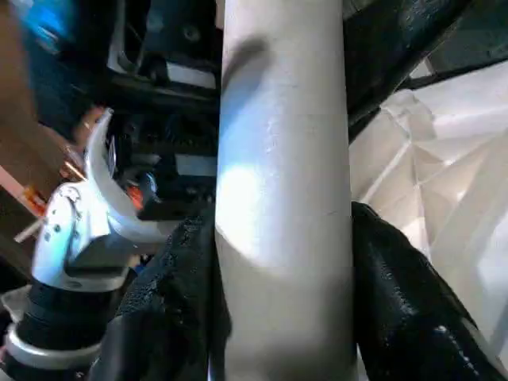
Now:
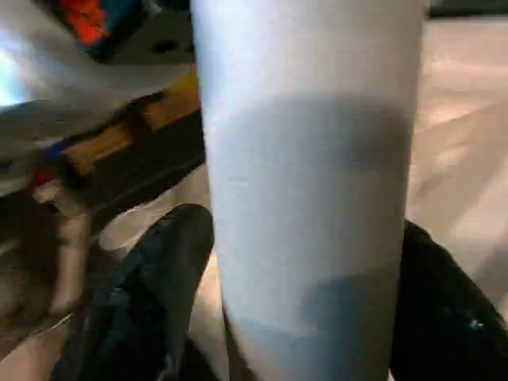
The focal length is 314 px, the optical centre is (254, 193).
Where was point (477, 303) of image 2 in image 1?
on the gripper
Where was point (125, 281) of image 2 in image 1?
on the gripper
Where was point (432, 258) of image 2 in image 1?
on the gripper
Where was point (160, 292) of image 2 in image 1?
on the gripper
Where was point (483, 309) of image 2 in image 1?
on the gripper
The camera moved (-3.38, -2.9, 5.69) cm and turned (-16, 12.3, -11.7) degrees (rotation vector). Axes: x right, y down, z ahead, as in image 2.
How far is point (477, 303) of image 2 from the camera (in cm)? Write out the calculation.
Same point in image 1: it moves with the camera, so can't triangulate
Estimated depth ≈ 6.3 cm
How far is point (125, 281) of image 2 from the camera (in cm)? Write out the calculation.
Same point in image 1: it moves with the camera, so can't triangulate
Estimated depth ≈ 6.8 cm
